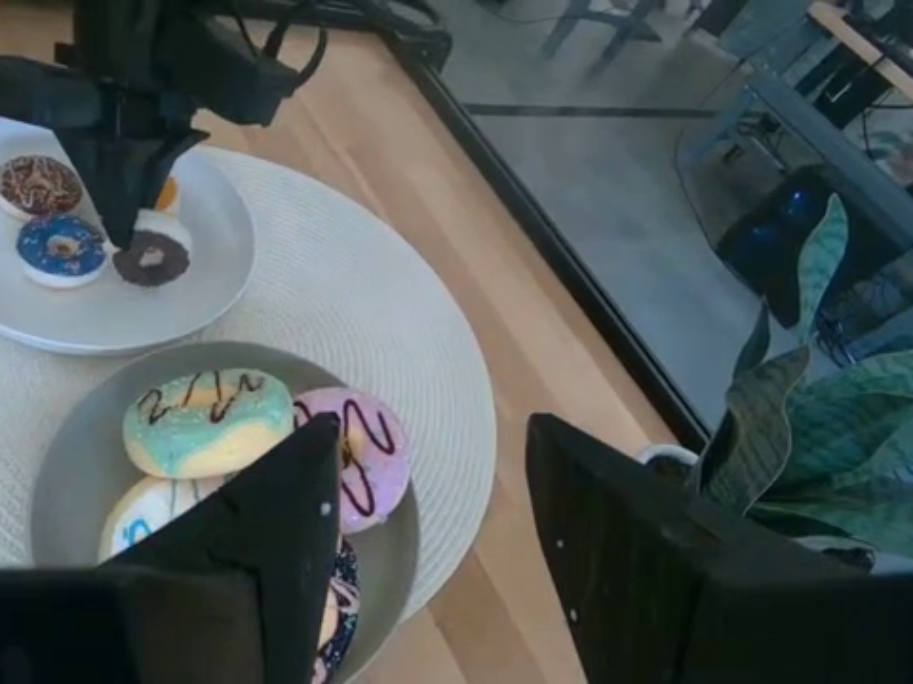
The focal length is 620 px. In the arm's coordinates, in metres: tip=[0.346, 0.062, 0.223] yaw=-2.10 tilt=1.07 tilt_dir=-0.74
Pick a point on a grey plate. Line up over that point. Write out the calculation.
Grey plate: at (65, 498)
Going straight down, the gripper lands at: (227, 679)
Offset right in the image ≈ -0.089 m
Offset up in the image ≈ 0.065 m
Image right, in the arm's axes = (cos(yaw), sin(yaw)) = (cos(-2.10), sin(-2.10)) = (-0.505, -0.863)
Image up, in the arm's axes = (-sin(yaw), cos(yaw)) = (0.863, -0.505)
Move = offset right * image right + offset up * image up = -0.089 * (-0.505, -0.863) + 0.065 * (0.863, -0.505) = (0.101, 0.044) m
Target = tip + move = (0.346, 0.062) + (0.101, 0.044) = (0.447, 0.106) m
Distance to move = sqrt(0.101^2 + 0.044^2) = 0.110 m
Lined up to begin with (within 0.02 m)? 0.110 >= 0.02, so no
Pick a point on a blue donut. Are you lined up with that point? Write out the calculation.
Blue donut: at (65, 247)
Going straight down, the gripper lands at: (227, 679)
Offset right in the image ≈ -0.133 m
Offset up in the image ≈ 0.210 m
Image right, in the arm's axes = (cos(yaw), sin(yaw)) = (cos(-2.10), sin(-2.10)) = (-0.505, -0.863)
Image up, in the arm's axes = (-sin(yaw), cos(yaw)) = (0.863, -0.505)
Move = offset right * image right + offset up * image up = -0.133 * (-0.505, -0.863) + 0.210 * (0.863, -0.505) = (0.248, 0.009) m
Target = tip + move = (0.346, 0.062) + (0.248, 0.009) = (0.594, 0.071) m
Distance to move = sqrt(0.248^2 + 0.009^2) = 0.248 m
Lined up (within 0.02 m)? 0.248 >= 0.02, so no
